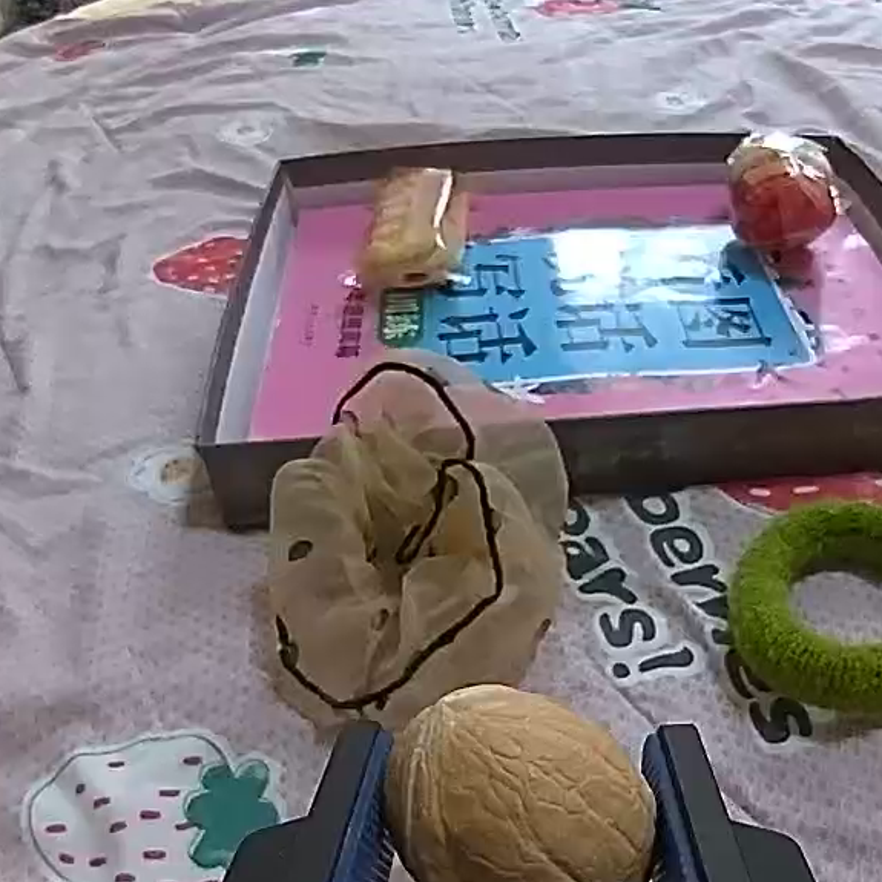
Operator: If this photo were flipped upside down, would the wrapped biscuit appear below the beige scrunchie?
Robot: yes
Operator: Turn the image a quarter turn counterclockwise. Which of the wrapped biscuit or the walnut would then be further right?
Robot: the walnut
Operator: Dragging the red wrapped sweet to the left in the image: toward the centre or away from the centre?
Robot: toward the centre
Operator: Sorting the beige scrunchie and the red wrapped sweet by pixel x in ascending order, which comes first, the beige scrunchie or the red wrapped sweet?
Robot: the beige scrunchie
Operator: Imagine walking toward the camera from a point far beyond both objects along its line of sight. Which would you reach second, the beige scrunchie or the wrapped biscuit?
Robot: the beige scrunchie
